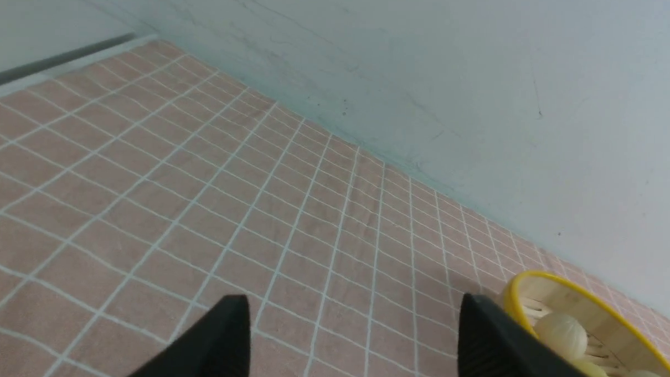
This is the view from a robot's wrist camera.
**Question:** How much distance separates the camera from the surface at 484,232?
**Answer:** 756 mm

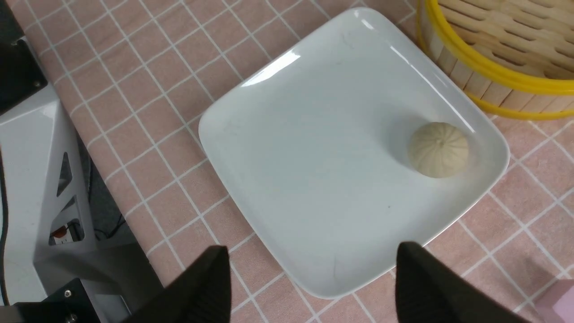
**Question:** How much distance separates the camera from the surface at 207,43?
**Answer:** 480 mm

